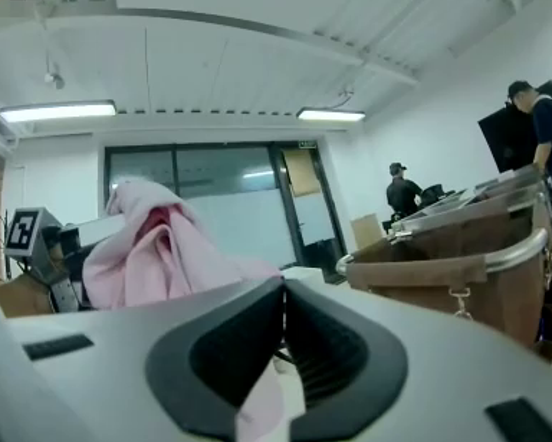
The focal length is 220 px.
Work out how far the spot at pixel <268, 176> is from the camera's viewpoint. approx. 347 centimetres
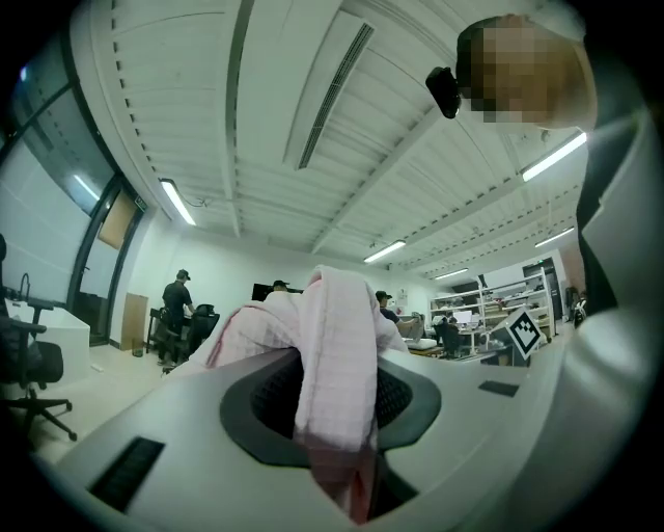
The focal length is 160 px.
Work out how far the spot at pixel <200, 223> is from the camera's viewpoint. approx. 292 centimetres
